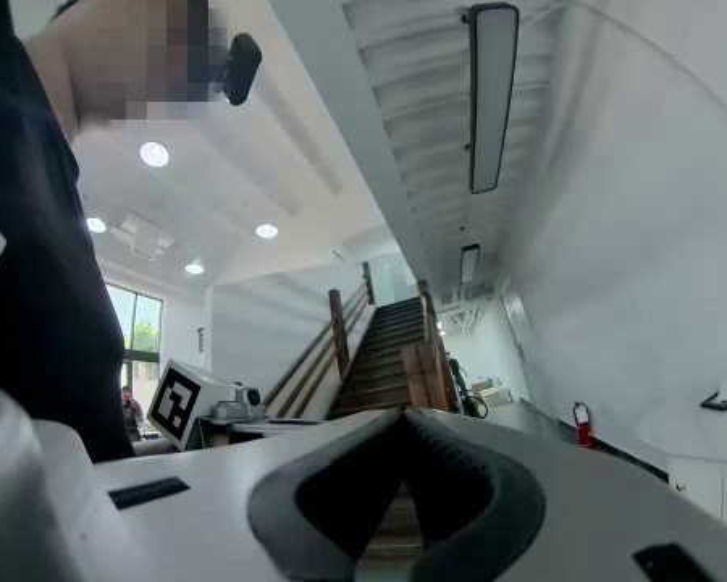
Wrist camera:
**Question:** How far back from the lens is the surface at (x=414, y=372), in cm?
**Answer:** 115 cm

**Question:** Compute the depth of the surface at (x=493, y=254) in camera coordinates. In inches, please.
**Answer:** 138 in

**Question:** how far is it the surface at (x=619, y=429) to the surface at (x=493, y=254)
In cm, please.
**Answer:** 295 cm

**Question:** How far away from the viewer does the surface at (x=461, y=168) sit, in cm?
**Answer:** 181 cm

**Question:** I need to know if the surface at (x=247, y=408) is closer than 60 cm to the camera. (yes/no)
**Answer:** yes

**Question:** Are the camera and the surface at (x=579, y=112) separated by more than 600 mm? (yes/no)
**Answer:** yes

